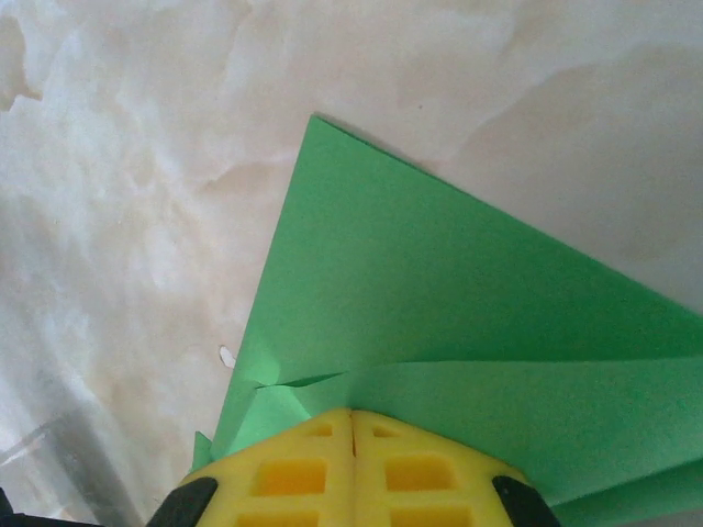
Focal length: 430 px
How do I reposition the tool tip sideways and up or down so it's aimed at the green sheet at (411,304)?
=> 1.0 cm right, then 3.3 cm up.
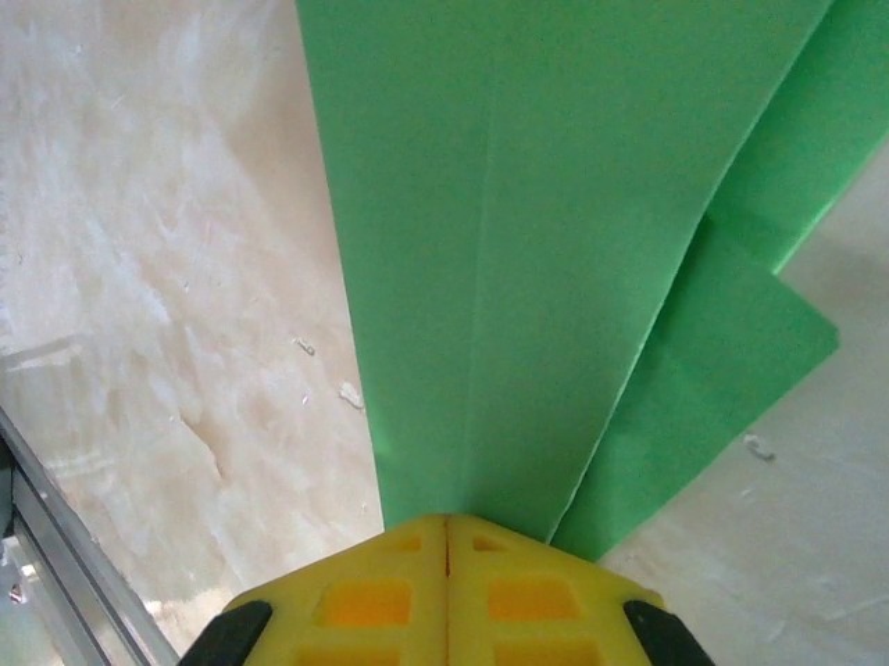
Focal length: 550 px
How do I reposition the tool tip sideways and up or down so it's aimed at the green sheet at (529,153)?
=> 1.1 cm right, then 6.3 cm up.
